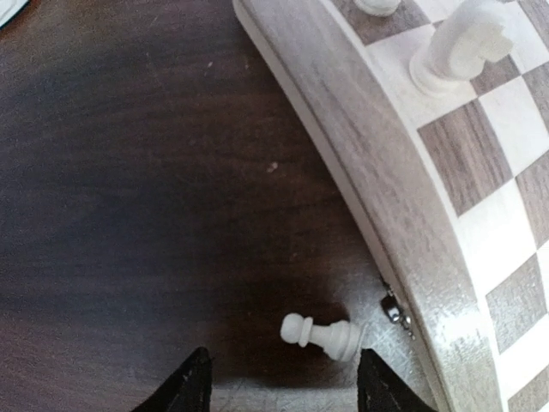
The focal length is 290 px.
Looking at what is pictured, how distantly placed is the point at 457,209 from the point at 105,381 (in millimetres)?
168

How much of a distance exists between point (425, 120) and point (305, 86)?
0.038 metres

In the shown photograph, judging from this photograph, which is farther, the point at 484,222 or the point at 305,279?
the point at 305,279

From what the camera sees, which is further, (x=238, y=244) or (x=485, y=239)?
(x=238, y=244)

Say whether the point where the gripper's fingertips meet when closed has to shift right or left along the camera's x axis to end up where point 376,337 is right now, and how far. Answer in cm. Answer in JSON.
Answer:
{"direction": "right", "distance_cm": 3.7}

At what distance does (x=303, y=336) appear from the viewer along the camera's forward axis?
0.104m

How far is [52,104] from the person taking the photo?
0.340ft

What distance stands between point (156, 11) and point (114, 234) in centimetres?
10.2

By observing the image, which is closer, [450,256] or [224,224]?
[450,256]

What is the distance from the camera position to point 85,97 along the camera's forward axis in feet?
0.340

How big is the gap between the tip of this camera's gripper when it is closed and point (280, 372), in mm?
18

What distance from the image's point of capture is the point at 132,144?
10.4 centimetres

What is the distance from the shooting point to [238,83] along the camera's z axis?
0.338ft

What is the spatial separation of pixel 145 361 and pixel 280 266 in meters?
0.076

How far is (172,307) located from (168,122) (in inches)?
2.90

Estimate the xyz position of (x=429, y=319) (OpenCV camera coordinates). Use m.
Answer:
(0.047, 0.034, 0.081)

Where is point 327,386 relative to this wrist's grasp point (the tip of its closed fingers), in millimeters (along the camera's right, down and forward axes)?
(18, 20, 14)

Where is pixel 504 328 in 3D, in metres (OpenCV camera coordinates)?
(0.084, 0.043, 0.081)

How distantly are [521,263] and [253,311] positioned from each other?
0.340ft

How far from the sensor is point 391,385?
66 millimetres

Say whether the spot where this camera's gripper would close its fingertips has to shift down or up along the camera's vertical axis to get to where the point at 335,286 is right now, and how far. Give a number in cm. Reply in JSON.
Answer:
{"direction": "up", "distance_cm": 2.6}

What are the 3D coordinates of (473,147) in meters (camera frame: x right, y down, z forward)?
(0.062, -0.022, 0.079)

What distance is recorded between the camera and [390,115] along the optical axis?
0.079 meters

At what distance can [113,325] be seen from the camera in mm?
107

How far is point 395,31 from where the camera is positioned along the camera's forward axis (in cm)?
7.8
